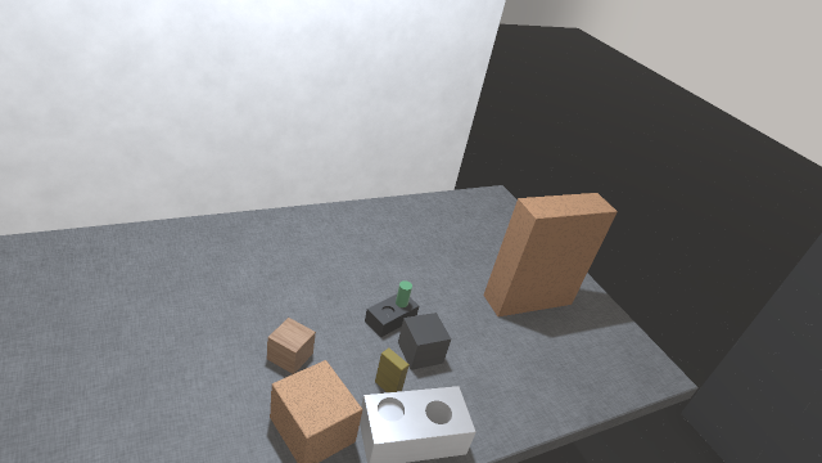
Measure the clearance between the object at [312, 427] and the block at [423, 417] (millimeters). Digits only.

9

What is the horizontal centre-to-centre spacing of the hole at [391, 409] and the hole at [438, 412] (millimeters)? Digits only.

59

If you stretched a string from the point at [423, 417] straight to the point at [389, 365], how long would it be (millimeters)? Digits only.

83

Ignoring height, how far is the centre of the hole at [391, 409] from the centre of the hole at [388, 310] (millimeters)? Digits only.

188

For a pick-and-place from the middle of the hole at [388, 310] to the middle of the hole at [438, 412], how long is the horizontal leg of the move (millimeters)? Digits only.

196

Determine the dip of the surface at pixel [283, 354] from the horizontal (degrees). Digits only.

89

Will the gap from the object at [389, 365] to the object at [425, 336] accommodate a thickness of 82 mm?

nope

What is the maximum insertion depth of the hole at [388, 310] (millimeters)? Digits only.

5

